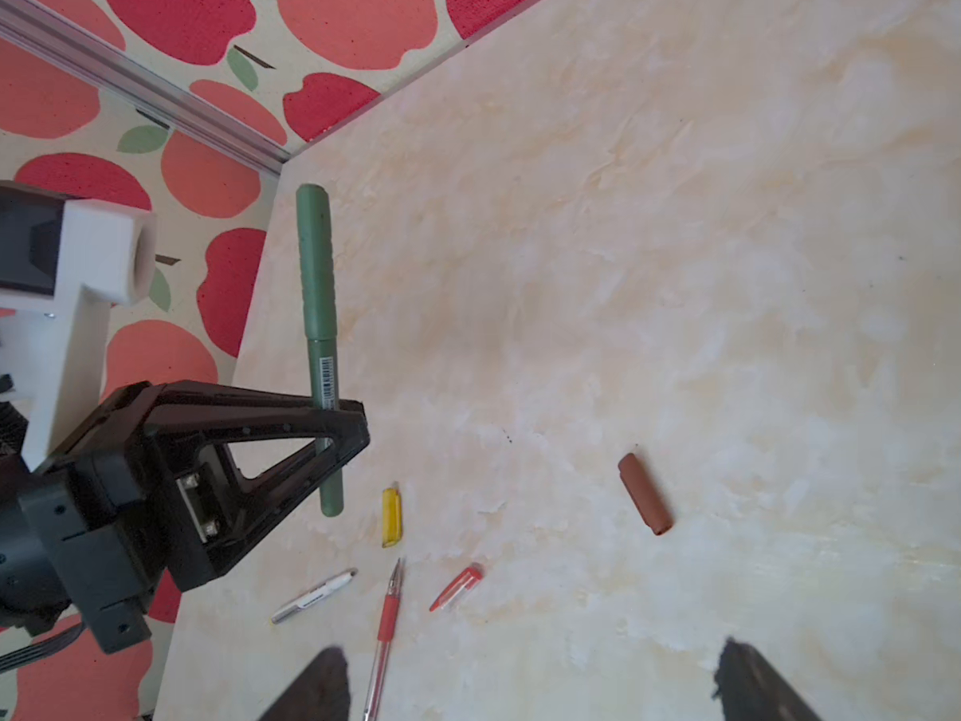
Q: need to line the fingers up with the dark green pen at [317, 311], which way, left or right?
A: Left
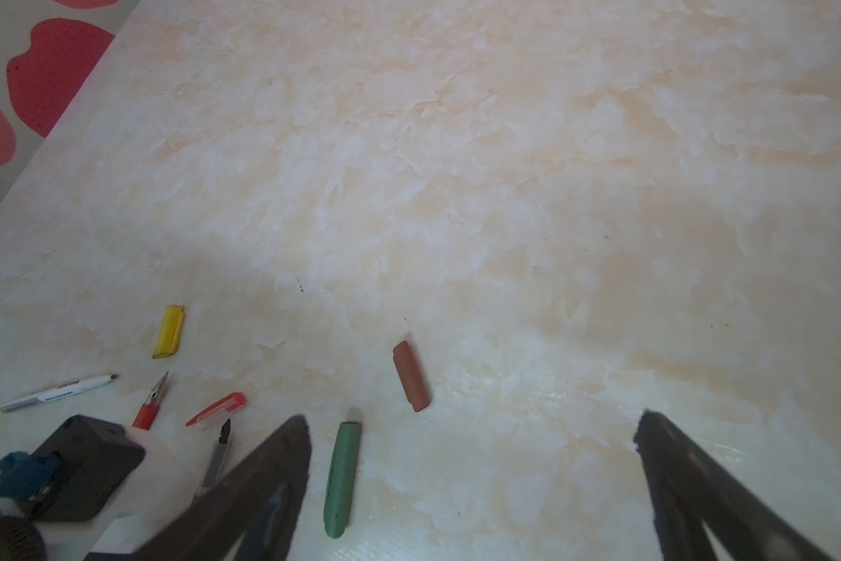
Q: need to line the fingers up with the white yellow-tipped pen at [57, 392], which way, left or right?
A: Left
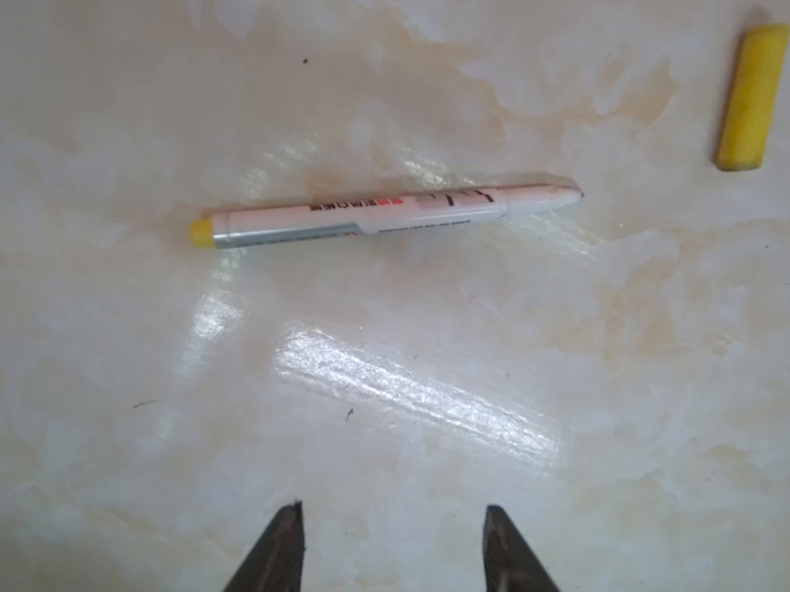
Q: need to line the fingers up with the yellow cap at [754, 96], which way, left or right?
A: Right
